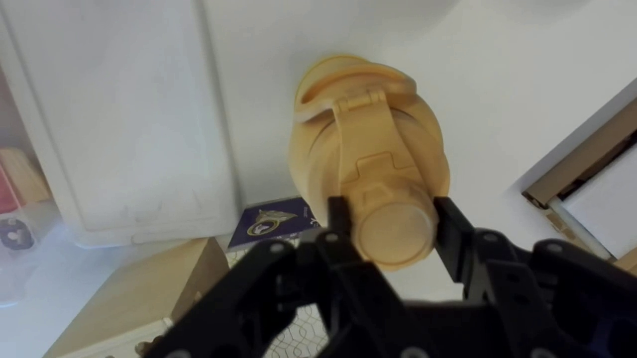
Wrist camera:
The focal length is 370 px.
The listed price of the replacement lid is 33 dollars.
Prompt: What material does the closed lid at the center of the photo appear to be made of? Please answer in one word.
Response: Plastic

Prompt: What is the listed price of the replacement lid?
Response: 33 dollars

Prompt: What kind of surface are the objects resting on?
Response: The objects are resting on a smooth, white surface.

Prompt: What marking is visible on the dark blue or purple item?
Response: It bears a pale gold, emblem-like design.

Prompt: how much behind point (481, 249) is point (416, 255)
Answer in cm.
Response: 3

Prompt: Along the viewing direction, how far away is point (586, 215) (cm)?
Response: 39

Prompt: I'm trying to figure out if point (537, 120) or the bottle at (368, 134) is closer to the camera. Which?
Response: bottle at (368, 134)

